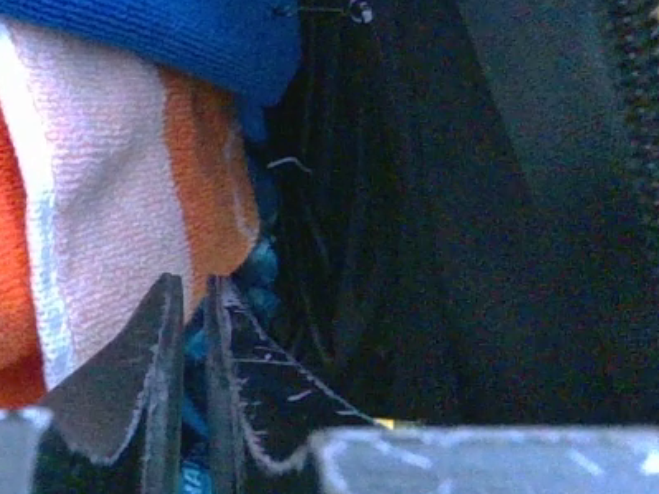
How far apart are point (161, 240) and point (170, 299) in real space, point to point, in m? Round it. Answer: 0.04 metres.
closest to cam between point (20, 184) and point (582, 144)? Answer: Point (20, 184).
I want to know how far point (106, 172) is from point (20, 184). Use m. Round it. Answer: 0.02 metres.
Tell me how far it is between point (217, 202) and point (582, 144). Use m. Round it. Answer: 0.09 metres.
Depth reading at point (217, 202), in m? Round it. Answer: 0.18 metres.
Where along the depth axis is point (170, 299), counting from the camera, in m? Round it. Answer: 0.12 metres.
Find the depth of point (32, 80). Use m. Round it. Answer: 0.12 metres.
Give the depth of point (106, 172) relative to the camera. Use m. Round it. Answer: 0.14 metres.
